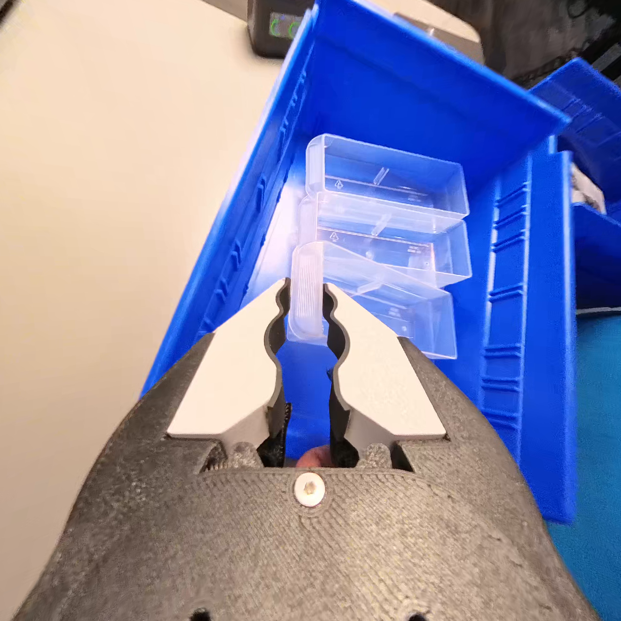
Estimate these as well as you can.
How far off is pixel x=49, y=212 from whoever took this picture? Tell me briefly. About 195 millimeters from the camera.
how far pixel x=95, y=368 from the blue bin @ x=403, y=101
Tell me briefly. About 318 millimeters.
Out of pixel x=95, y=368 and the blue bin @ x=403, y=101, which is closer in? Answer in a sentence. Pretty sure it's pixel x=95, y=368.
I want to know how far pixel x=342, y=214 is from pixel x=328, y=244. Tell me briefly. 39 millimeters or so.
